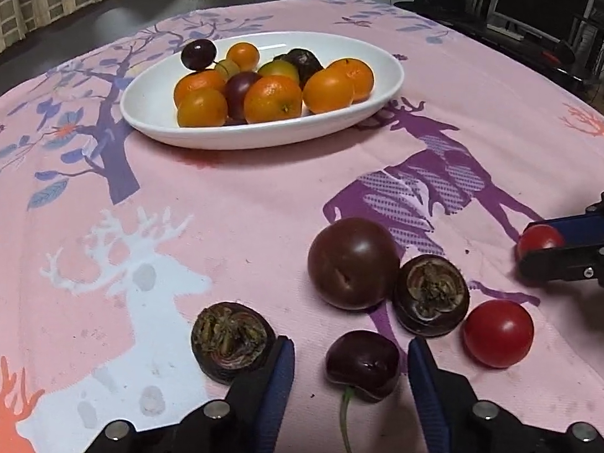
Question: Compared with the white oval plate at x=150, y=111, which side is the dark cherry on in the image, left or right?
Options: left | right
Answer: right

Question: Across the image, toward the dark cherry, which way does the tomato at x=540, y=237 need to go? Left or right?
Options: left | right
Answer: left

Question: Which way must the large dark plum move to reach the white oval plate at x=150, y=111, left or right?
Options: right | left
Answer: left

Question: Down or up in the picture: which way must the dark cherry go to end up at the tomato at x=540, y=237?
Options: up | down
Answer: up

